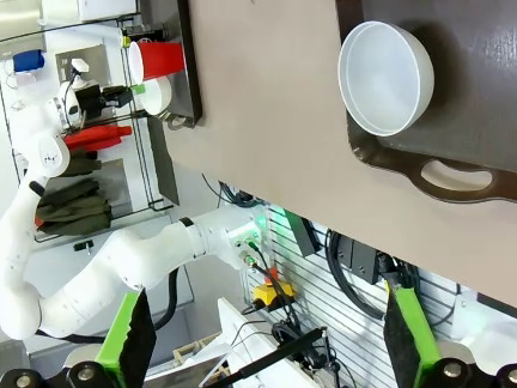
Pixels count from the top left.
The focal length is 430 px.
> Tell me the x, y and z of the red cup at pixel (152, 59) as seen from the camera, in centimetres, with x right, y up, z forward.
[-23.0, 26.0, 90.0]
